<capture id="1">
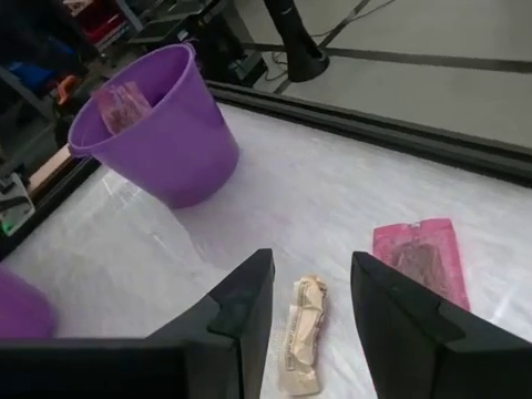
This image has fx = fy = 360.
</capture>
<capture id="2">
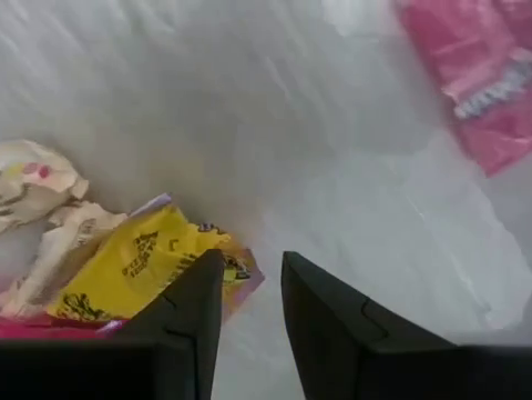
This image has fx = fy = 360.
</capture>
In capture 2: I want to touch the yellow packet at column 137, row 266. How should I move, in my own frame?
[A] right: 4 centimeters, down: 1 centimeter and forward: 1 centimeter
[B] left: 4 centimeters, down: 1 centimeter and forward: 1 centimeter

B

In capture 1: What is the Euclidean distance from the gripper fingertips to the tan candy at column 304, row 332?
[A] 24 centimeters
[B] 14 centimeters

B

